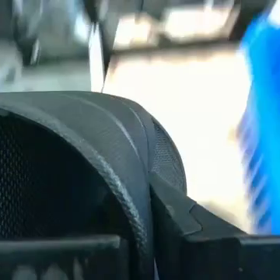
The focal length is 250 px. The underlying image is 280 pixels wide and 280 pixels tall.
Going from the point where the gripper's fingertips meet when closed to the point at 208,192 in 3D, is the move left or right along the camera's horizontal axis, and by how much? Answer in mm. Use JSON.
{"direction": "right", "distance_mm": 118}

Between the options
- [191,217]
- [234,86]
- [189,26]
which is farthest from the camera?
[189,26]

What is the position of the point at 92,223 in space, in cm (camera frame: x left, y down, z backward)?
(1.2, 2.1, -6.4)

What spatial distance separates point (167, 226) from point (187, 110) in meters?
0.51

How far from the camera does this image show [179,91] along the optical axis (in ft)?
1.97

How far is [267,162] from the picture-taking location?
27.0 cm

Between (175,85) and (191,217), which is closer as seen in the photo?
(191,217)

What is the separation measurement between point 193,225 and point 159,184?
30mm

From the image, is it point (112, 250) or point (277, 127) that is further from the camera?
point (277, 127)

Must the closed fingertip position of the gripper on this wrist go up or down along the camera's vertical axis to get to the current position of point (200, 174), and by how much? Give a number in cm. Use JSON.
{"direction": "down", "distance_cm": 4.6}

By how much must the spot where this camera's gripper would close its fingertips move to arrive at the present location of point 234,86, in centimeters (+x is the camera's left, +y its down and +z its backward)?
(-20.7, -13.8, -47.1)

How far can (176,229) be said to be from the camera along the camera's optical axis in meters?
0.07

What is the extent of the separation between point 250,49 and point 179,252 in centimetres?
35.8

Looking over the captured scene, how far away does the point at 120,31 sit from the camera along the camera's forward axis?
76.4 centimetres

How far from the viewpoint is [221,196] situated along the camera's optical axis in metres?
0.45

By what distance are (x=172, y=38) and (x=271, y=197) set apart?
1.796 ft

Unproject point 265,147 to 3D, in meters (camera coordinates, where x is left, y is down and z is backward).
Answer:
(-0.132, 0.008, -0.278)

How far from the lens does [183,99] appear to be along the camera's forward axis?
58.3 cm

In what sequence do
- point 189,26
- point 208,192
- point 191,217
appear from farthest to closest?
point 189,26
point 208,192
point 191,217

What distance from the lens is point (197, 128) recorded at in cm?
53.5

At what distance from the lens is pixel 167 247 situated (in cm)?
7.4

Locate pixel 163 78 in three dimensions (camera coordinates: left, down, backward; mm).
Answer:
(-57, -150, -631)

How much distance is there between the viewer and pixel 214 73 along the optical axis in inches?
24.07

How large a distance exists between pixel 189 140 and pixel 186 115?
0.07m

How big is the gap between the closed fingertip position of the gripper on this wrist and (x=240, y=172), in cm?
39.9

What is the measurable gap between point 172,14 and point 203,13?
8.7 centimetres

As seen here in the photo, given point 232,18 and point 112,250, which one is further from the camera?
point 232,18
